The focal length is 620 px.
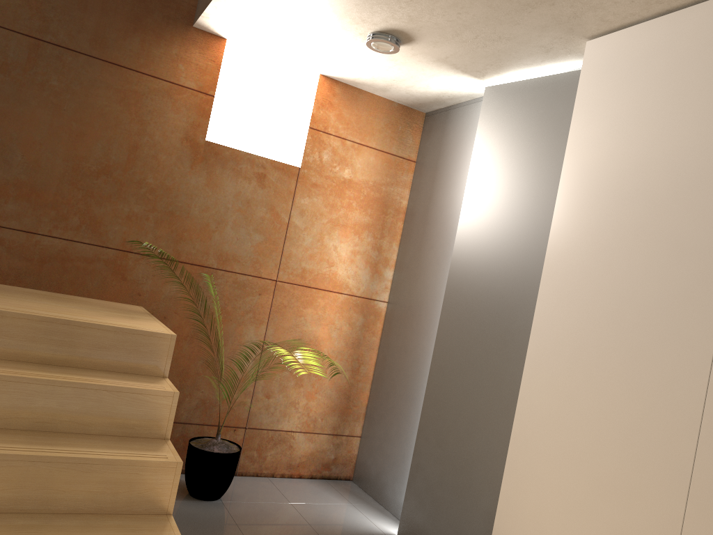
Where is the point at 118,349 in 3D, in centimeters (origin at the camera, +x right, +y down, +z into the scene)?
(-95, 33, 246)

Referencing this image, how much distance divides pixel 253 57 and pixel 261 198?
0.88 meters

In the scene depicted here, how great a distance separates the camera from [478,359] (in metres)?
3.11

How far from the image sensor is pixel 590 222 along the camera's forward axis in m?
2.47

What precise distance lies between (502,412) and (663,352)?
1.01 metres

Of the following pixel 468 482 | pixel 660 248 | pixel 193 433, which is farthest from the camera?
pixel 193 433

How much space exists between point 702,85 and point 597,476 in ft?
4.67

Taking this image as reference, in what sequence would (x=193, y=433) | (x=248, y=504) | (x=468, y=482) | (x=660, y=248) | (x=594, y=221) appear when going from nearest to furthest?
(x=660, y=248) → (x=594, y=221) → (x=468, y=482) → (x=248, y=504) → (x=193, y=433)

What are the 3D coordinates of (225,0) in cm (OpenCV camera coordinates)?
(-65, -132, 305)

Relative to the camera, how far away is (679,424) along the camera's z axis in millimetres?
1983

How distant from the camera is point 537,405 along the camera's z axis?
253 centimetres

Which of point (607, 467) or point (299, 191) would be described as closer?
point (607, 467)

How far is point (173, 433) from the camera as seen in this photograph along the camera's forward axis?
357 cm

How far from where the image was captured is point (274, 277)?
3.79 m

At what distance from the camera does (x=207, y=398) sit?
12.0 feet

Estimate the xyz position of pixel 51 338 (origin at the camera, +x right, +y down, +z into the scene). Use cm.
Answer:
(-116, 27, 235)

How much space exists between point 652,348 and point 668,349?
2.4 inches

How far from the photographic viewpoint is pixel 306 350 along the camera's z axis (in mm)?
3918

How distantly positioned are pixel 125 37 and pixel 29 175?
89cm

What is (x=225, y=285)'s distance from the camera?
3653 millimetres

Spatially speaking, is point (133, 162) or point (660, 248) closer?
point (660, 248)

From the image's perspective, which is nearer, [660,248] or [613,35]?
[660,248]

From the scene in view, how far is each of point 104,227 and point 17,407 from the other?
1441 millimetres
